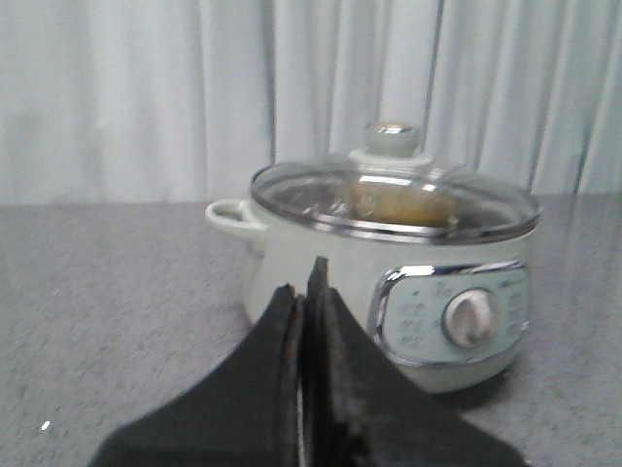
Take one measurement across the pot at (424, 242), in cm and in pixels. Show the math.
Real size ≈ 22.6 cm
Opposite edges: (251, 191), (529, 303)
Size in the image = √((529 − 251)² + (303 − 191)²) = 300 px
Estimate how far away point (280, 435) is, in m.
0.07
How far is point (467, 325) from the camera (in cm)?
30.9
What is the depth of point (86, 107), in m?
0.73
